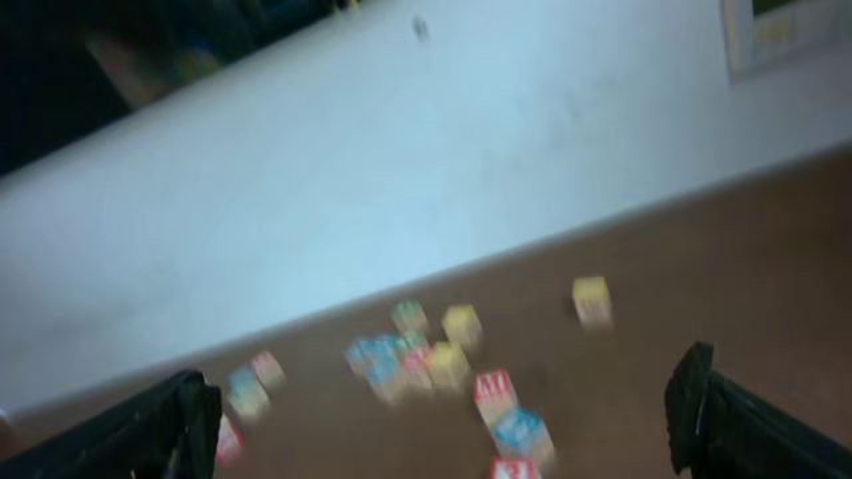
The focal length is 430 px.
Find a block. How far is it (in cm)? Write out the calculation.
Pixel: (495, 398)
Edges: (477, 403), (513, 390)
Apparent size = √((513 − 477)² + (403 − 390)²) = 38 px
Real size ≈ 3.3 cm
Depth = focal length × real size / apparent size = 430 × 3.3 / 38 = 37.3 cm
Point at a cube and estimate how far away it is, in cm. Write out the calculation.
Pixel: (462, 326)
Edges: (454, 307), (471, 348)
Apparent size = √((471 − 454)² + (348 − 307)²) = 44 px
Real size ≈ 5.1 cm
Depth = focal length × real size / apparent size = 430 × 5.1 / 44 = 49.8 cm
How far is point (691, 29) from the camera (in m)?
0.528
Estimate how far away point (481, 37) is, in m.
0.550
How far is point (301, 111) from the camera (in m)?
0.602
